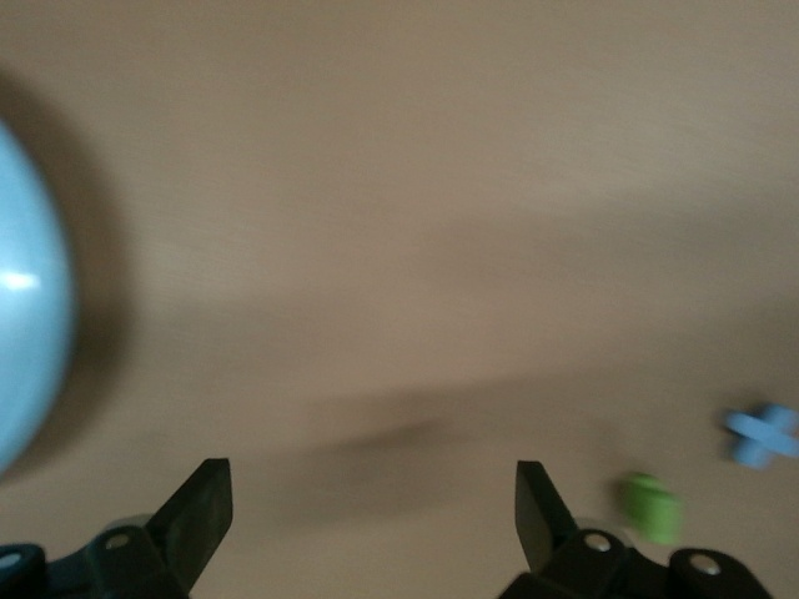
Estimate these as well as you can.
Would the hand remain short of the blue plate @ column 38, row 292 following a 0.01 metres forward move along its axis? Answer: yes
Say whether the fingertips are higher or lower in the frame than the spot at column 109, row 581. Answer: The fingertips are higher in the frame.
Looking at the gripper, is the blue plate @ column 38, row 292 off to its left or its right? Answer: Confirmed: left.
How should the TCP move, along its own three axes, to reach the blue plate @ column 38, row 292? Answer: It's 0.130 metres left, 0.065 metres up and 0.026 metres forward.
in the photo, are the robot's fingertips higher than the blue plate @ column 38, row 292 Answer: No.
